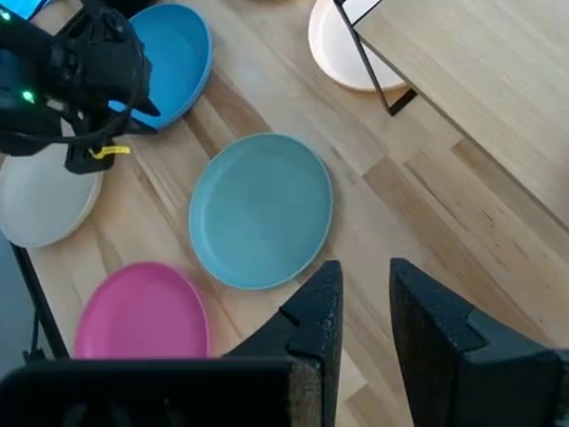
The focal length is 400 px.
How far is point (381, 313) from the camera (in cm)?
41.2
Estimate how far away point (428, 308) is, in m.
0.075
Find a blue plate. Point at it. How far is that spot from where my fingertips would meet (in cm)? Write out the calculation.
Where the fingertips would meet: at (367, 276), depth ~ 10.9 cm
Blue plate: at (261, 208), depth ~ 47.9 cm
Ahead = object depth - fingertip depth = 47.9 - 10.9 = 37.0 cm
Right of the fingertips ~ -9.3 cm
Down from the fingertips ~ -2.0 cm
Total distance = sqrt(ahead**2 + right**2 + down**2) = sqrt(37.0**2 + (-9.3)**2 + (-2.0)**2) = 38.2 cm
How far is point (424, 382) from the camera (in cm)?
7.7
